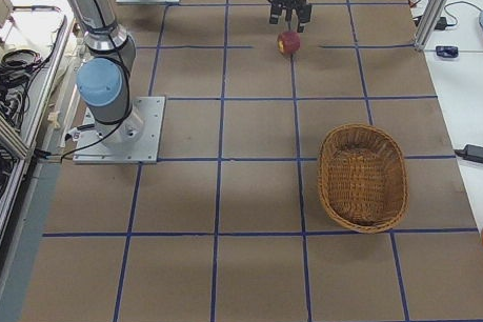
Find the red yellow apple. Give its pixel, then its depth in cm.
(287, 41), 134.3 cm
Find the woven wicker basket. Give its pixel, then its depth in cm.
(363, 178), 112.6 cm
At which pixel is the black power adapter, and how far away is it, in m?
(469, 152), 1.263 m
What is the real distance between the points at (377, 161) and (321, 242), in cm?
30.7
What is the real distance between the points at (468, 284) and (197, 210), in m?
0.738
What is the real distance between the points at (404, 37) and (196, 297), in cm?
117.4
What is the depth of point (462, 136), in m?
1.312
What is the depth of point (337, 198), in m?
1.094
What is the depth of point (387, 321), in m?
0.949
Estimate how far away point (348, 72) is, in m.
1.357
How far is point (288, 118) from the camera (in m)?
1.261
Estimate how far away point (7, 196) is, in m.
1.867
